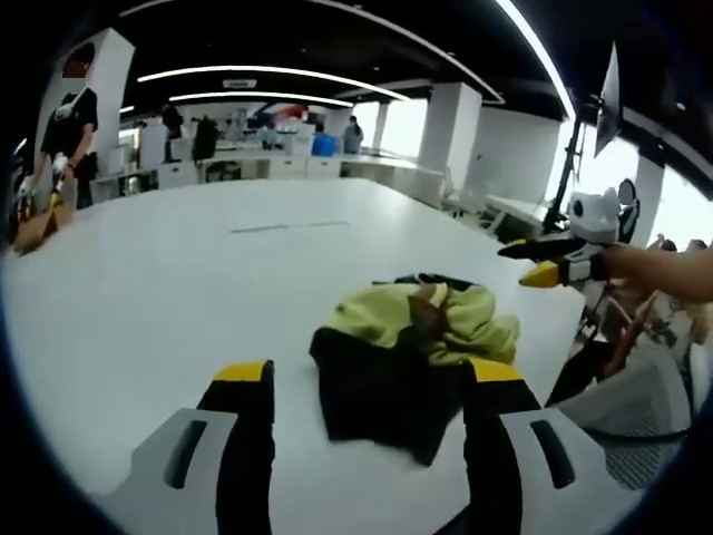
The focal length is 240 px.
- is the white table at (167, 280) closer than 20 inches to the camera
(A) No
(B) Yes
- B
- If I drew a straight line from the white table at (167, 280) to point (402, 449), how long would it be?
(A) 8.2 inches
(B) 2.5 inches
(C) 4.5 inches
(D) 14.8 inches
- D
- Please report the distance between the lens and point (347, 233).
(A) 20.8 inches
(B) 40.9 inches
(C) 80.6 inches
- A
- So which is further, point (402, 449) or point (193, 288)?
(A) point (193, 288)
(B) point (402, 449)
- A
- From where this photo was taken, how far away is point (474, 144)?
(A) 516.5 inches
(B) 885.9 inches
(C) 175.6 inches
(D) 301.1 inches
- C
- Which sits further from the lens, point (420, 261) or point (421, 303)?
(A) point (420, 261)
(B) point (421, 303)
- A
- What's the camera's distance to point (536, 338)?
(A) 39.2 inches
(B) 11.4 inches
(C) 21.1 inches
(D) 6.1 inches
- B
